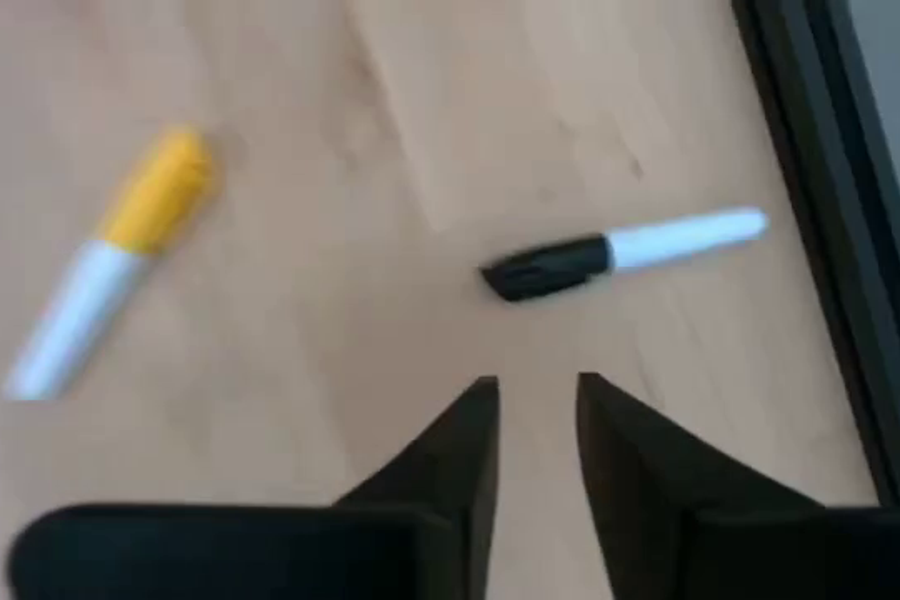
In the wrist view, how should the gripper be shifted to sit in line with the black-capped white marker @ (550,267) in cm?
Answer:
Right: 0.9 cm, then up: 1.2 cm
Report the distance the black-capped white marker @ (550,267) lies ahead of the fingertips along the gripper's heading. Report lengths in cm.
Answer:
4.8 cm
